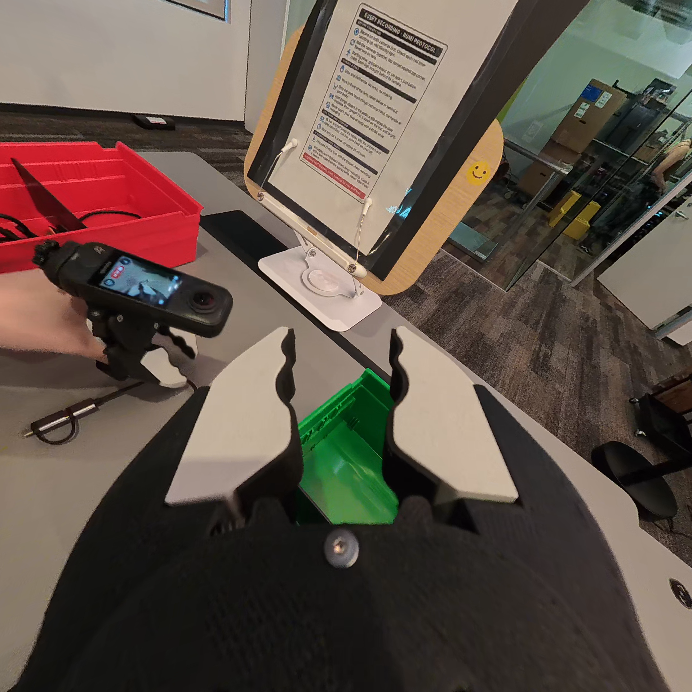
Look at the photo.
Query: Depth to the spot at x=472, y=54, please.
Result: 12.0 in from the camera.
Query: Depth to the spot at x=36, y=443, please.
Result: 11.1 in from the camera.
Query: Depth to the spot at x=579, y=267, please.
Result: 145.2 in from the camera.
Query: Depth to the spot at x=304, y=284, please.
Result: 22.1 in from the camera.
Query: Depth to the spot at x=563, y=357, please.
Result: 84.7 in from the camera.
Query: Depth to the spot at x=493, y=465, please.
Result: 2.7 in from the camera.
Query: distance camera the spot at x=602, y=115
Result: Its depth is about 157.4 in.
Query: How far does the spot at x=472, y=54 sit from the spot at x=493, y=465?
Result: Best guess: 16.5 in.
